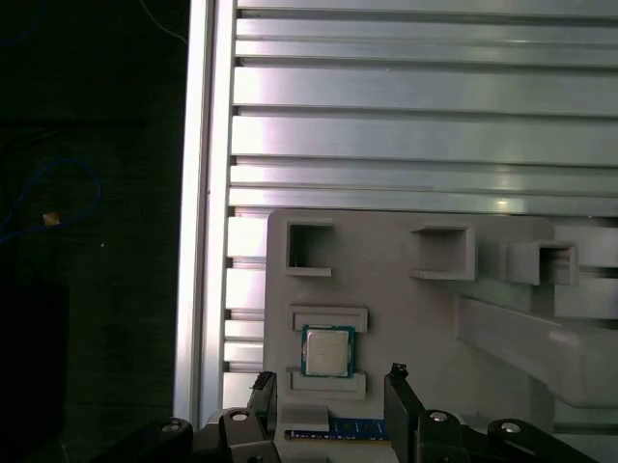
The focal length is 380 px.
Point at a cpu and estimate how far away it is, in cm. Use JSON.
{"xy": [328, 352], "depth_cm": 27.3}
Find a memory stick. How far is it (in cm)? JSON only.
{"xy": [359, 430], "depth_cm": 26.9}
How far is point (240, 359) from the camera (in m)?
0.295
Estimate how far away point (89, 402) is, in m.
1.139
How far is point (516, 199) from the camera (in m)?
0.296
